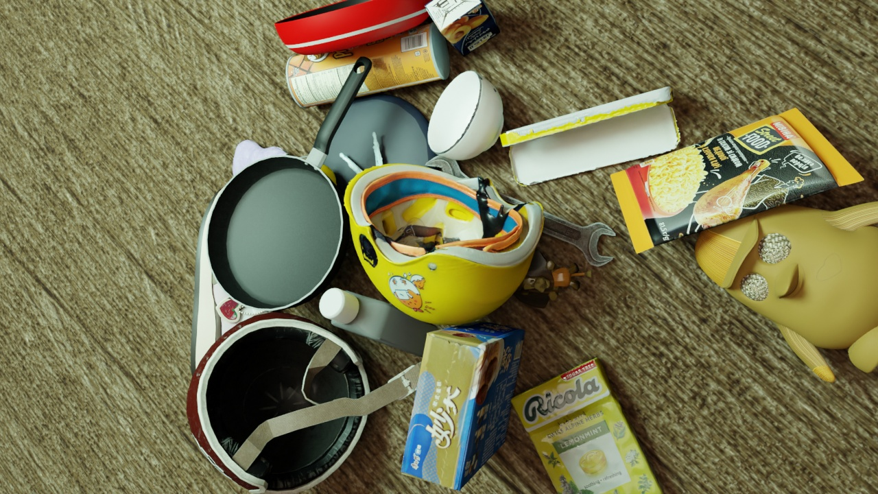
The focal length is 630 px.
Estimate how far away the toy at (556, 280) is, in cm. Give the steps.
Edge pixels: (536, 249), (590, 276)
Real span across the view: about 7.5 cm
Span in pixels = sqrt((590 - 536)^2 + (276 - 249)^2) = 60 px
Depth = focal length * real span / span in pixels = 630 * 7.5 / 60 = 78.8 cm
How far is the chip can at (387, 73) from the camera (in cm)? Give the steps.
Edge pixels: (287, 81), (448, 48)
Real span across the view: about 22.7 cm
Span in pixels = sqrt((448 - 287)^2 + (81 - 48)^2) = 164 px
Depth = focal length * real span / span in pixels = 630 * 22.7 / 164 = 87.2 cm
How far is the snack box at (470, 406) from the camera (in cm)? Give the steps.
Edge pixels: (478, 322), (447, 488)
Real span across the view: about 19.8 cm
Span in pixels = sqrt((478 - 447)^2 + (488 - 322)^2) = 169 px
Depth = focal length * real span / span in pixels = 630 * 19.8 / 169 = 73.8 cm
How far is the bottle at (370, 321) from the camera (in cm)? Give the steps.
Edge pixels: (320, 300), (425, 337)
Real span across the view: about 14.0 cm
Span in pixels = sqrt((425 - 320)^2 + (337 - 300)^2) = 111 px
Depth = focal length * real span / span in pixels = 630 * 14.0 / 111 = 79.5 cm
